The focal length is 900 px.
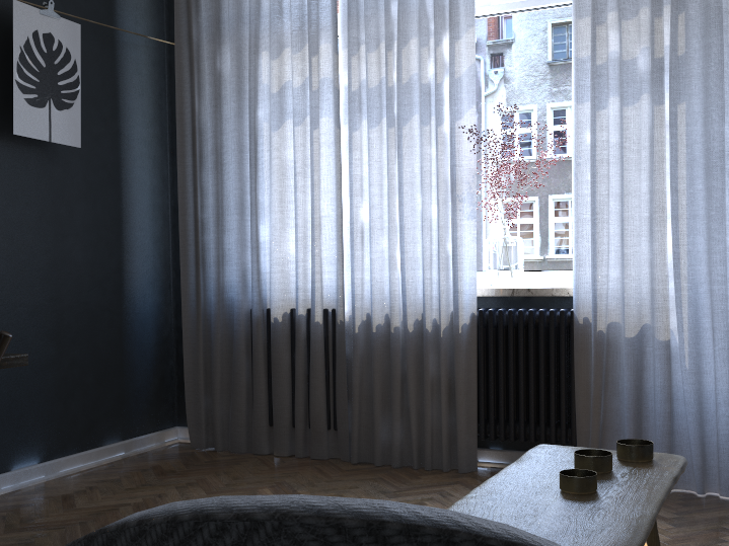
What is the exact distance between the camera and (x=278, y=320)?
4.45 m

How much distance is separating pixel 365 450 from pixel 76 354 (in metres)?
1.45

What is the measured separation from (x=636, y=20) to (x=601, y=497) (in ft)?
8.97

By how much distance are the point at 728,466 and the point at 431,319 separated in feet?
4.54

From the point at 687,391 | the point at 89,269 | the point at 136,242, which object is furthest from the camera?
the point at 136,242

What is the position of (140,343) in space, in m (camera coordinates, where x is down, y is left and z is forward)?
(0.37, 1.17, 4.70)

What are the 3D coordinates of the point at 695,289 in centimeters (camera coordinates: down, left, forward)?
(7, -133, 362)

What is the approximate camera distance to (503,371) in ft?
13.2

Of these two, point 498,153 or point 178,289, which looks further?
point 178,289

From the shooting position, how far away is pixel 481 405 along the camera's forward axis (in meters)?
4.05

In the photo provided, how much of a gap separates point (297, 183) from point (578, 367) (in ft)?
5.27

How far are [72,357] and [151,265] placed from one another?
0.74m

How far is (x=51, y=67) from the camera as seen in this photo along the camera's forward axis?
13.2ft

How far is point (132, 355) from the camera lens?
4.64 m

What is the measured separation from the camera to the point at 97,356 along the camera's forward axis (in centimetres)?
440

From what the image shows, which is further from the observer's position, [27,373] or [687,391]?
[27,373]

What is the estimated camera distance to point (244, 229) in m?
4.57

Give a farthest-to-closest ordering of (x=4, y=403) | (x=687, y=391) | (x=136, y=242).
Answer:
1. (x=136, y=242)
2. (x=4, y=403)
3. (x=687, y=391)

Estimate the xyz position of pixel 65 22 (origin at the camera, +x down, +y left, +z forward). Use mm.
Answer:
(-1127, 1349, 4104)

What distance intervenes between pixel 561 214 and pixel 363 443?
1439mm

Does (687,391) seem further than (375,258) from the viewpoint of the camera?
No

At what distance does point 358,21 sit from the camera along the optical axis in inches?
168

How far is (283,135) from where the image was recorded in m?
4.47
